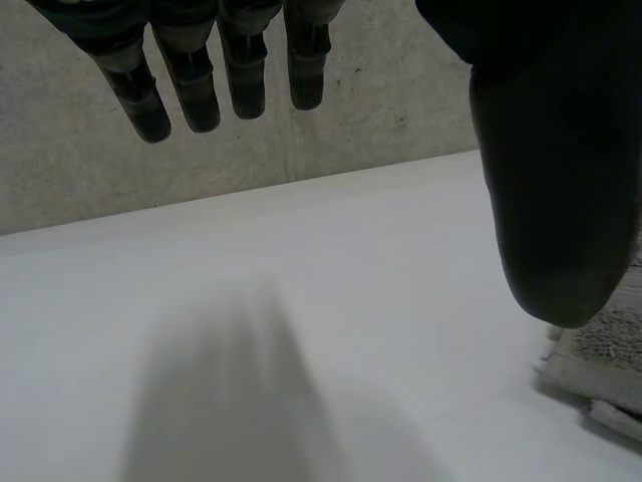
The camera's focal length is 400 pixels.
How far does the camera sit from point column 300, row 180? Tell me briefly.
=> Approximately 69.0 cm.
How far does the camera sit from point column 79, row 91? Tell me briefly.
=> Approximately 55.0 cm.
How far does the camera sit from point column 332, row 76? Tell me briefly.
=> Approximately 64.9 cm.
How far does the camera sit from point column 282, row 125? Tell me briefly.
=> Approximately 64.9 cm.
How far does the camera sit from point column 235, row 135? Tell me briefly.
=> Approximately 63.3 cm.
How far does the camera sit from point column 32, row 199? Tell me briefly.
=> Approximately 57.4 cm.
please estimate depth for point column 110, row 192
Tell me briefly.
=> 60.3 cm or so.
